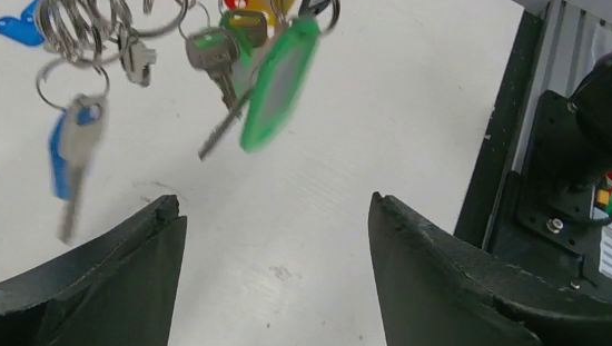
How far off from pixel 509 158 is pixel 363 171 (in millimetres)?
171

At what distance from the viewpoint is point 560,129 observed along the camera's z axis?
1.617ft

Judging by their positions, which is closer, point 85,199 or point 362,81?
point 85,199

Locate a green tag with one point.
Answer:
(279, 80)

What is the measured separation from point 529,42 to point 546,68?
4.9cm

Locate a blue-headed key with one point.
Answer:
[66, 155]

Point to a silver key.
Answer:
(214,57)

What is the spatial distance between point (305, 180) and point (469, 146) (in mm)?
181

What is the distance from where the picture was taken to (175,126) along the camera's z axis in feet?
1.34

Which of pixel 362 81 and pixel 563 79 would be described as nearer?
pixel 362 81

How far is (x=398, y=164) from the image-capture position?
17.85 inches

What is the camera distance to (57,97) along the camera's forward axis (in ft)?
1.29

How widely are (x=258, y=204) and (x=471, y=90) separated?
28.3cm

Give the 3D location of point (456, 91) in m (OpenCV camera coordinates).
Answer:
(0.162, -0.088, 0.524)

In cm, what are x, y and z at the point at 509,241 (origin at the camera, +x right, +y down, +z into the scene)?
(18.2, 6.1, 44.4)

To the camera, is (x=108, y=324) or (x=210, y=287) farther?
(x=210, y=287)

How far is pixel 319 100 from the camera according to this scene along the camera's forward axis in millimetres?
466

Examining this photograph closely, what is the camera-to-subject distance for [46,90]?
1.291 ft

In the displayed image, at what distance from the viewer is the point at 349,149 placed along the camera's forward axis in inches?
17.56

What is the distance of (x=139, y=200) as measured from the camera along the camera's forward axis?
1.207ft
